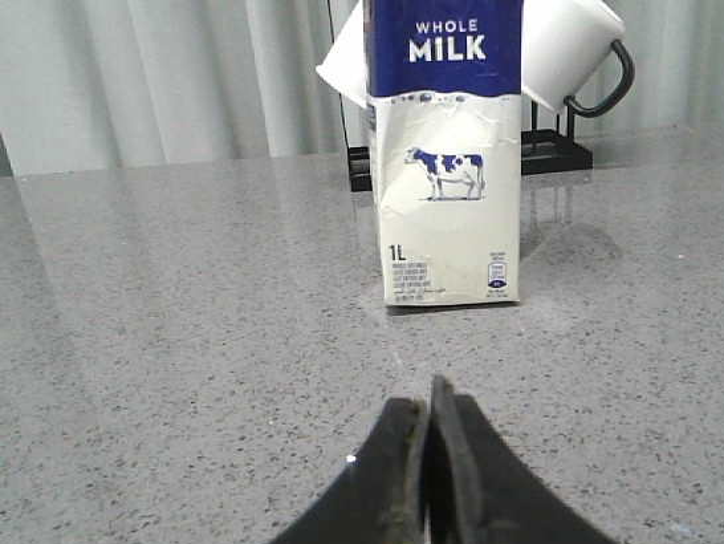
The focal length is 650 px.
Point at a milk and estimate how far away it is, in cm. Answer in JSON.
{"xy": [443, 56], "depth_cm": 30.1}
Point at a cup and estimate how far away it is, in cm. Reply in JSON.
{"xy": [342, 67], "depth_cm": 52.4}
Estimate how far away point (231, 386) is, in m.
0.293
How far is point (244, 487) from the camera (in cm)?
23.2
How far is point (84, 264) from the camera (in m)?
0.451
